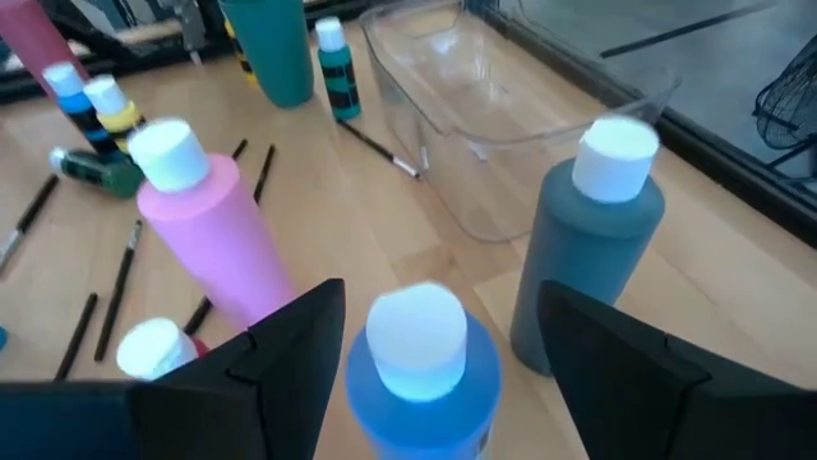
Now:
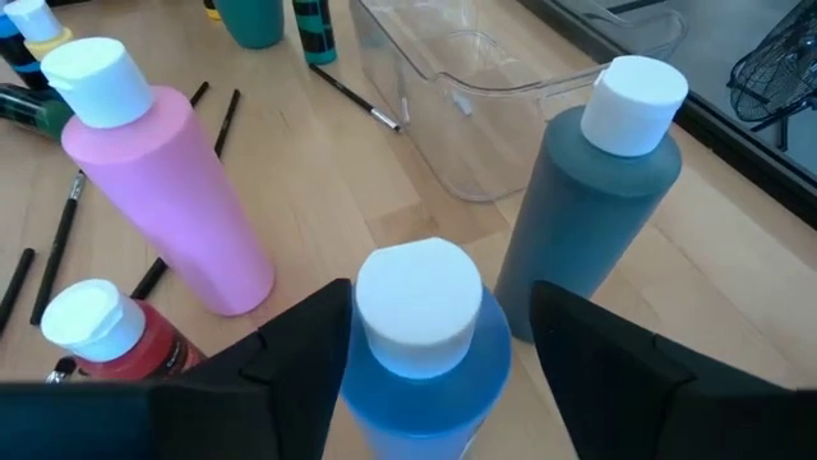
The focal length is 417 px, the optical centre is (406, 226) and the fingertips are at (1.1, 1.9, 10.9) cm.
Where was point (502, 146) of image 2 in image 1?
[517, 189]
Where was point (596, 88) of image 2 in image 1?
[581, 146]
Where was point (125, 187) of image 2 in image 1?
[185, 239]
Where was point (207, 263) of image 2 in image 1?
[247, 301]
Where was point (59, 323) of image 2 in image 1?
[133, 356]
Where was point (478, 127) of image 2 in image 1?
[492, 172]
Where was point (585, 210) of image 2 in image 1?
[583, 250]
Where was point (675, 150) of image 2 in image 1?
[659, 194]
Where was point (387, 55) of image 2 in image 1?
[406, 110]
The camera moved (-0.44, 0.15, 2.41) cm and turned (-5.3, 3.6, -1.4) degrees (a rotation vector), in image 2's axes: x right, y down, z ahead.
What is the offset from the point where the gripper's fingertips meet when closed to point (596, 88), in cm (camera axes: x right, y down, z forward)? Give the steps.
In image 1: (581, 146)
Lens distortion: small
Without the rotation = (581, 146) rotated by (5.3, -3.6, 1.4) degrees = (557, 112)
Disparity in x = 557 − 596 = -39 px
Pixels from centre = 557 − 406 = 151 px
Depth = (focal length × move right − pixels from centre × move ahead) / disparity = (417 × (-0.44) − 151 × 2.41) / (-39) = (-183.48 − 363.91) / (-39) = -547.39 / (-39) = 14.0 cm
Right of the camera = (x − centre x) × depth / focal length = (596 − 406) × 14.0 / 417 = 6.4 cm
Down from the camera = (y − centre y) × depth / focal length = (88 − 226) × 14.0 / 417 = -4.6 cm
Offset = (right, down, depth) − fingertips = (6.4, -4.6, 14.0) − (1.1, 1.9, 10.9) = (5.3, -6.5, 3.1) cm
Between the fingers? no
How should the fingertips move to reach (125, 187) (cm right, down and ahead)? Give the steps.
In image 1: (185, 239)
Lens distortion: small
Without the rotation = (185, 239) rotated by (5.3, -3.6, 1.4) degrees = (150, 194)
Disparity in x = 150 − 125 = 25 px
Pixels from centre = 150 − 406 = -256 px
Depth = (focal length × move right − pixels from centre × move ahead) / disparity = (417 × (-0.44) − (-256) × 2.41) / 25 = (-183.48 − (-616.96)) / 25 = 433.48 / 25 = 17.3 cm
Right of the camera ≈ -11.8 cm
Down from the camera ≈ -1.7 cm
Offset = (right, down, depth) − fingertips = (-11.8, -1.7, 17.3) − (1.1, 1.9, 10.9) = (-12.9, -3.6, 6.4) cm
Between the fingers? no
